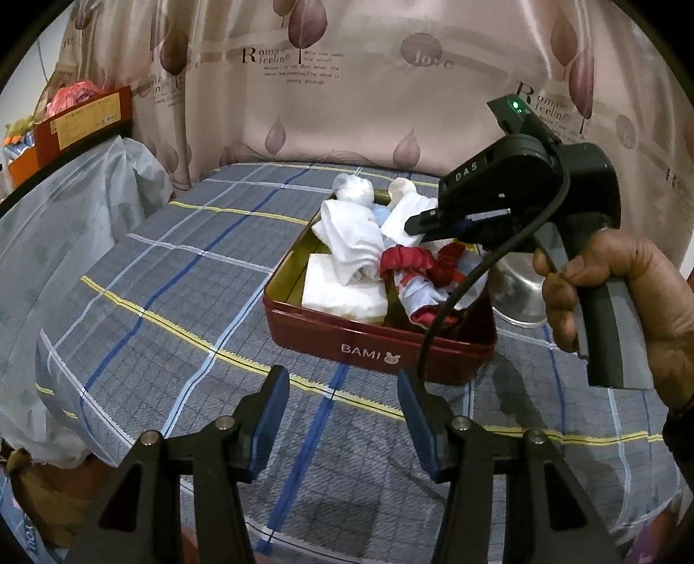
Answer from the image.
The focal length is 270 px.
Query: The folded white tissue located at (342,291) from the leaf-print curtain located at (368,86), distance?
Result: About 437 millimeters, straight-line.
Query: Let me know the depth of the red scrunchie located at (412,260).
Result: The camera is 196 millimeters from the red scrunchie located at (412,260).
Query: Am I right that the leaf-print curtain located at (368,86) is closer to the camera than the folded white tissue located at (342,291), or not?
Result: No
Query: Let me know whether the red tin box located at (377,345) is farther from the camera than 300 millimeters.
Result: No
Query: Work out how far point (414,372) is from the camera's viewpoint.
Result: 105 millimeters from the camera.
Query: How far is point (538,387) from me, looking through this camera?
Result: Depth: 187 millimeters.
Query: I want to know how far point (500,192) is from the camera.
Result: It's roughly 129 millimeters from the lens.
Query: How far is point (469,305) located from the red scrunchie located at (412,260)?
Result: I'd say 63 millimeters.
